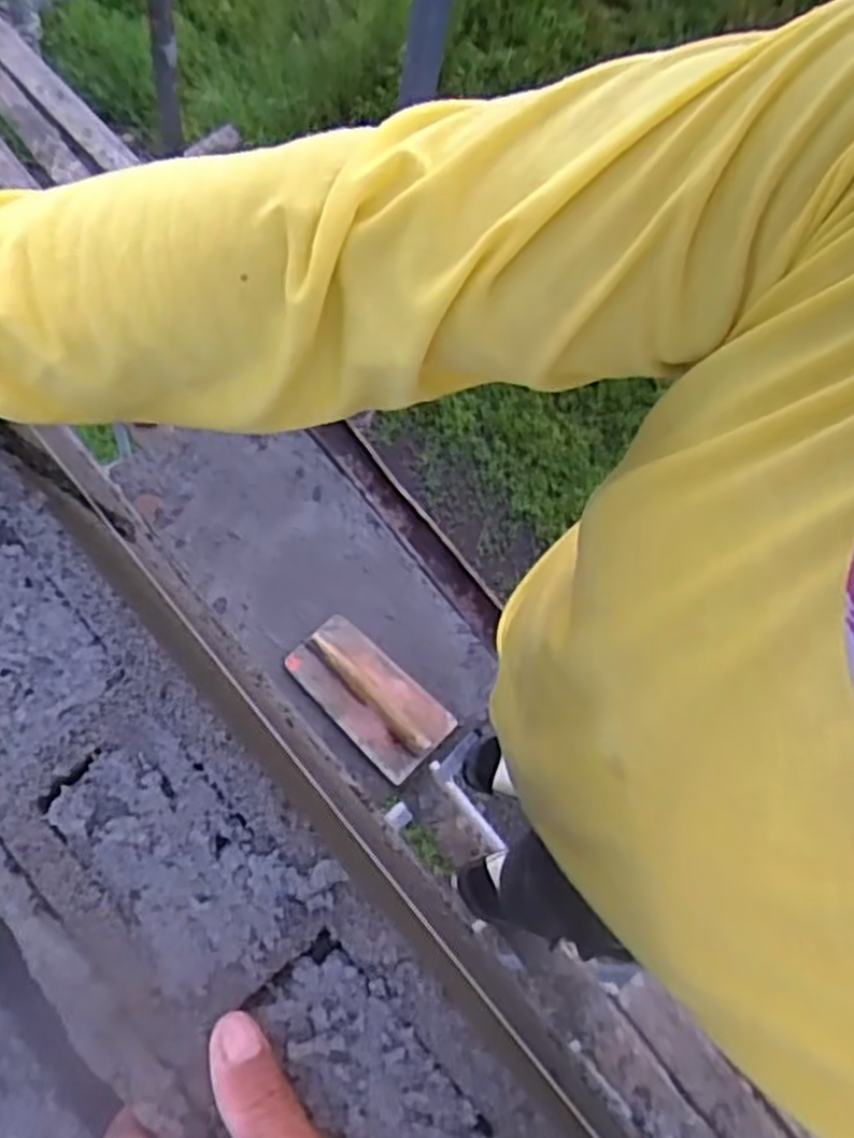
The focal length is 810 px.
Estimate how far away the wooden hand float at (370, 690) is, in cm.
140.3
